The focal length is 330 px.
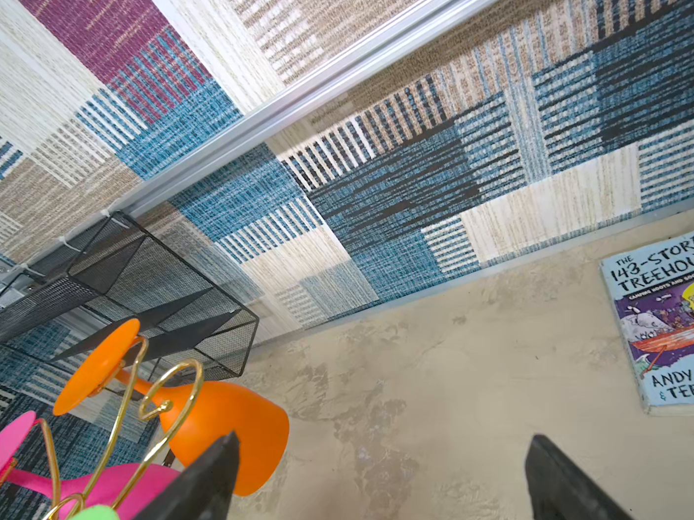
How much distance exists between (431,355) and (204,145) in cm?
42.3

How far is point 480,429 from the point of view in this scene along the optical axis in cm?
40.3

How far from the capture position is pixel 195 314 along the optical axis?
2.577 feet

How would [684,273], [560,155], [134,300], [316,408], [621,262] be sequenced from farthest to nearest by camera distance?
[134,300], [316,408], [560,155], [621,262], [684,273]

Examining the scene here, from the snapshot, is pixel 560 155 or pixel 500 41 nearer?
pixel 500 41

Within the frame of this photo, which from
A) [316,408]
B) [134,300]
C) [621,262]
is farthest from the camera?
[134,300]

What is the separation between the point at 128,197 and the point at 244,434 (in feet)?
1.28

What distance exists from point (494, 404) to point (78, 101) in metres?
0.67

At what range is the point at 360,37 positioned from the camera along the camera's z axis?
0.40 meters

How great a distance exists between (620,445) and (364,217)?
0.44 metres

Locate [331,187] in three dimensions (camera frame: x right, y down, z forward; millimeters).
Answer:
(-21, -108, 545)

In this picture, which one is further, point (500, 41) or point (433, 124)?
point (433, 124)

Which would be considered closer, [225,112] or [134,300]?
[225,112]

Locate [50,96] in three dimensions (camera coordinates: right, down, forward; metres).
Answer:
(-0.393, -0.205, 0.496)

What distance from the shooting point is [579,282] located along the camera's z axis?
44.9 centimetres

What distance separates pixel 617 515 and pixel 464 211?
0.51 m

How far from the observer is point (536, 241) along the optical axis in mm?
544

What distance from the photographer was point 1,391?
0.70m

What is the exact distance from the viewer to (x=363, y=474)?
455 mm

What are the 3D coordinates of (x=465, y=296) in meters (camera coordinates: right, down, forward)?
(0.205, 0.058, 0.552)

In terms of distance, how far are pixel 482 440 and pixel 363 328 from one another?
29.6 cm

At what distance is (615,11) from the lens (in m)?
0.34

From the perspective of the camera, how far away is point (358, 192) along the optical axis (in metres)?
0.54
